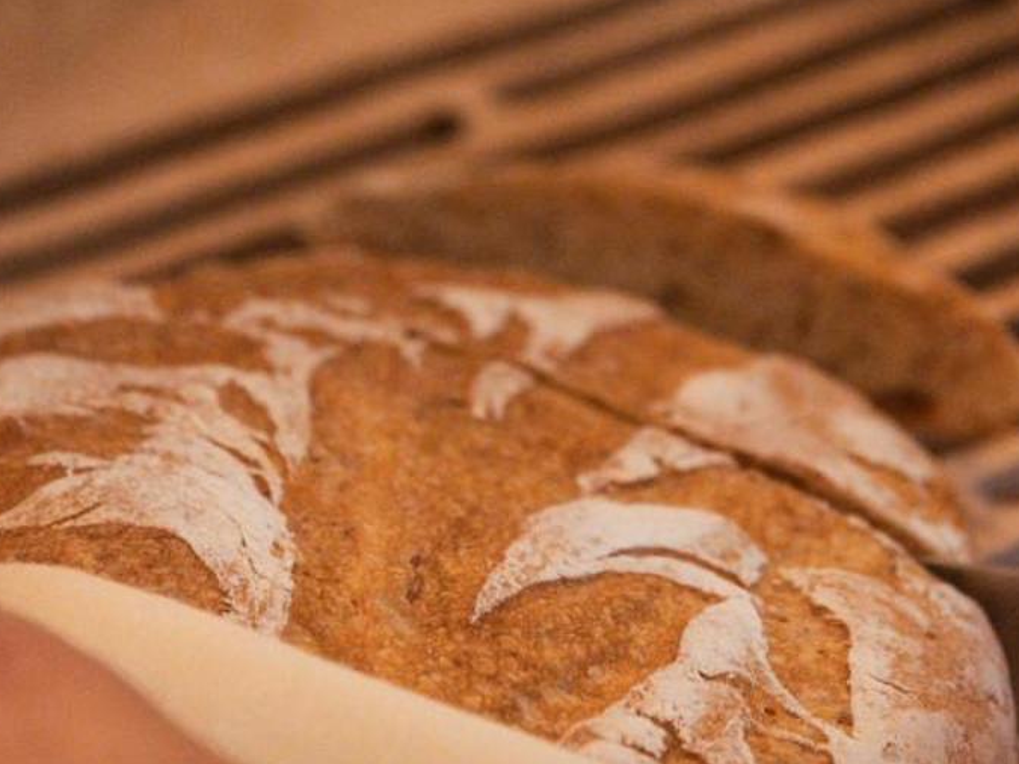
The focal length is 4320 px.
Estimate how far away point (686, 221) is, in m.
0.88
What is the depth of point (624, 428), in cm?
80.7
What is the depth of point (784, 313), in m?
0.88
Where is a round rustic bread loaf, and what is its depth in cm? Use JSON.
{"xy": [477, 526], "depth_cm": 77.1}
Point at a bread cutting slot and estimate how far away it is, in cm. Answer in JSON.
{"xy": [402, 70], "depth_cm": 101.0}
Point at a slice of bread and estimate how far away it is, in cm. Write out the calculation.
Location: (722, 275)
Edge pixels: (329, 203), (1018, 360)
Size in pixels = √((1018 − 329)² + (360 − 203)²) = 707 px
True size ≈ 14.4 cm
Depth = focal length × true size / size in pixels = 4320 × 14.4 / 707 = 88.0 cm
